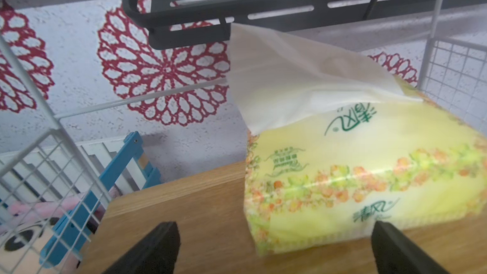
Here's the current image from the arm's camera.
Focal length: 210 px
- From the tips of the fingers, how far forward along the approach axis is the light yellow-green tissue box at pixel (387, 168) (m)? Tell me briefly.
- 0.021 m forward.
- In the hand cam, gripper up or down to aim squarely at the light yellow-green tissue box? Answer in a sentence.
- Shift up.
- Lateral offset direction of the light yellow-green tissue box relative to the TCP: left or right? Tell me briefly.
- Looks like right.
